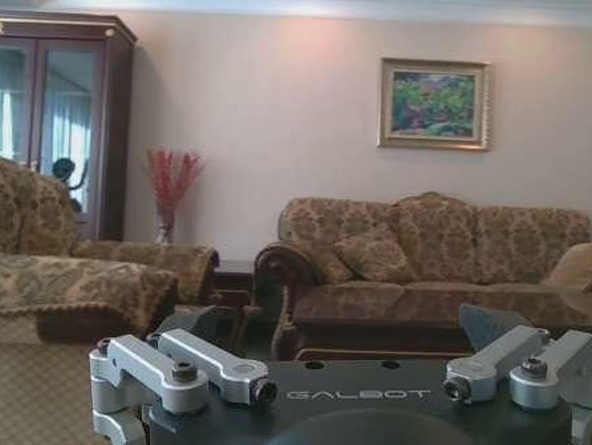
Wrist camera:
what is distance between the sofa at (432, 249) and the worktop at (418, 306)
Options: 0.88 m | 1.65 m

1.65 m

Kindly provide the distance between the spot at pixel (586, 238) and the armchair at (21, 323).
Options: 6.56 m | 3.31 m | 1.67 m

3.31 m

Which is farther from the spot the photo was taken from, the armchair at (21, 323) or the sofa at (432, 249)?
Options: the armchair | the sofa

the sofa

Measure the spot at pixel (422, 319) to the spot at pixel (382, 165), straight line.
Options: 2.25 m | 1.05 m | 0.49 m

2.25 m

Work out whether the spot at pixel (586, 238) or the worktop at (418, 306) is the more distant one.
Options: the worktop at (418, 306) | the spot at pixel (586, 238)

the spot at pixel (586, 238)

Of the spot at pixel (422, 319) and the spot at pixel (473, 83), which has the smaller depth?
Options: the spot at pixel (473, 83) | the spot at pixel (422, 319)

the spot at pixel (422, 319)

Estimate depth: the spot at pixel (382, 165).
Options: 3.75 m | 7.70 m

3.75 m

